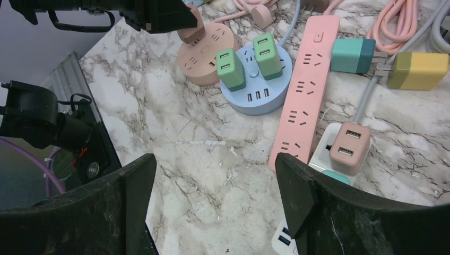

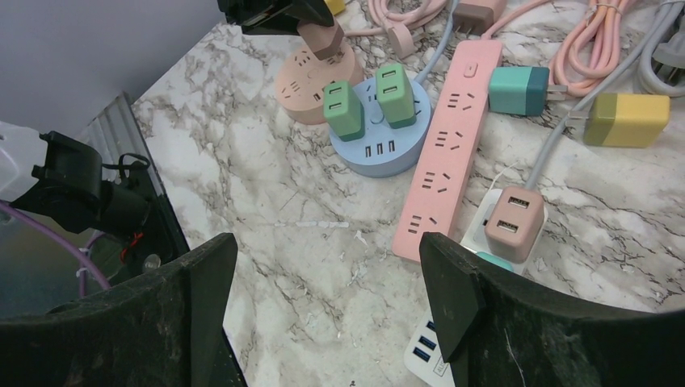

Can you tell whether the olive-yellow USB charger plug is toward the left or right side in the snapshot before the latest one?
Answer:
right
